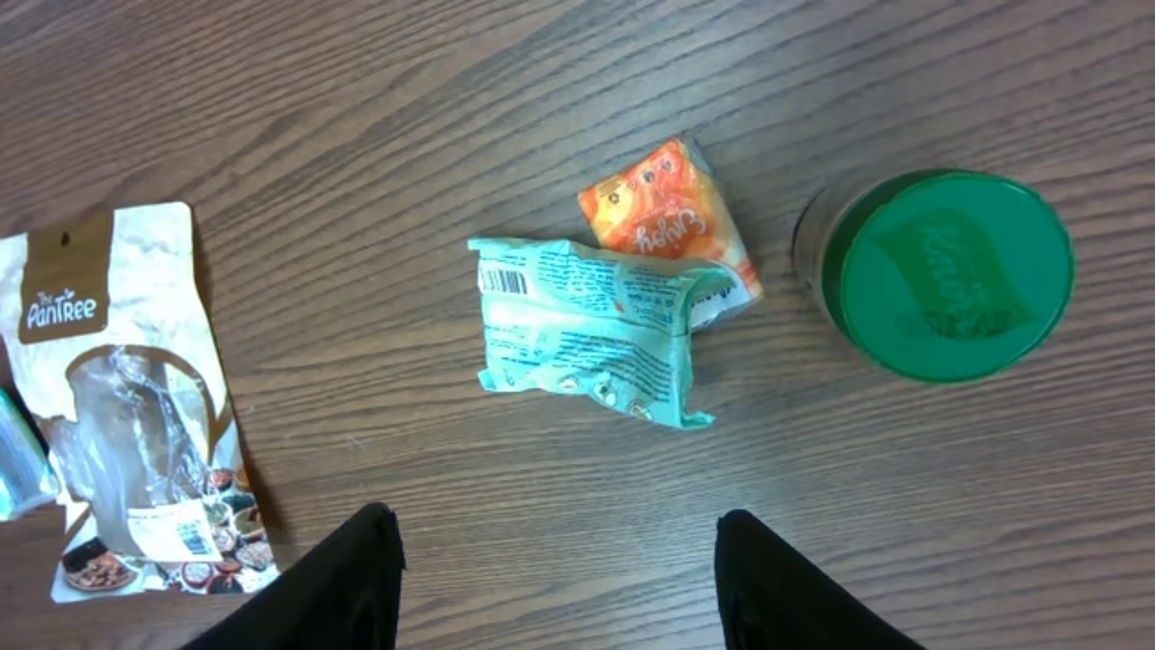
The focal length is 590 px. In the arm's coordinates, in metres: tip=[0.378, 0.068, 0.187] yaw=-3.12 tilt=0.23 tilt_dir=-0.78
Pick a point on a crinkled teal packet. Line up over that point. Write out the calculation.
Crinkled teal packet: pixel (587, 325)
Where the gripper would land: (635, 315)
Error right in the image ≈ -0.020 m
Error up in the image ≈ -0.008 m
Image right, in the arm's axes = (cos(yaw), sin(yaw)) = (cos(-3.12), sin(-3.12)) = (-1.000, -0.022)
Image up, in the arm's axes = (-sin(yaw), cos(yaw)) = (0.022, -1.000)
Move = error right × image right + error up × image up = -0.020 × (-1.000, -0.022) + (-0.008) × (0.022, -1.000) = (0.020, 0.008) m
New position = tip + move = (0.378, 0.068) + (0.020, 0.008) = (0.398, 0.076) m
Length of the move = √(0.020² + 0.008²) = 0.022 m
Lined up before moving (within 0.02 m)? 0.022 ≥ 0.02, so no
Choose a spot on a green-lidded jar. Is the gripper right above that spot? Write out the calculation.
Green-lidded jar: pixel (948, 271)
Where the gripper would land: (635, 315)
Error right in the image ≈ 0.097 m
Error up in the image ≈ 0.028 m
Image right, in the arm's axes = (cos(yaw), sin(yaw)) = (cos(-3.12), sin(-3.12)) = (-1.000, -0.022)
Image up, in the arm's axes = (-sin(yaw), cos(yaw)) = (0.022, -1.000)
Move = error right × image right + error up × image up = 0.097 × (-1.000, -0.022) + 0.028 × (0.022, -1.000) = (-0.096, -0.030) m
New position = tip + move = (0.378, 0.068) + (-0.096, -0.030) = (0.282, 0.038) m
Length of the move = √((-0.096)² + (-0.030)²) = 0.101 m
Lined up (within 0.02 m)? 0.101 ≥ 0.02, so no
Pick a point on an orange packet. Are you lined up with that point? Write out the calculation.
Orange packet: pixel (666, 213)
Where the gripper would land: (635, 315)
Error right in the image ≈ 0.011 m
Error up in the image ≈ 0.040 m
Image right, in the arm's axes = (cos(yaw), sin(yaw)) = (cos(-3.12), sin(-3.12)) = (-1.000, -0.022)
Image up, in the arm's axes = (-sin(yaw), cos(yaw)) = (0.022, -1.000)
Move = error right × image right + error up × image up = 0.011 × (-1.000, -0.022) + 0.040 × (0.022, -1.000) = (-0.010, -0.040) m
New position = tip + move = (0.378, 0.068) + (-0.010, -0.040) = (0.368, 0.028) m
Length of the move = √((-0.010)² + (-0.040)²) = 0.041 m
Lined up (within 0.02 m)? 0.041 ≥ 0.02, so no
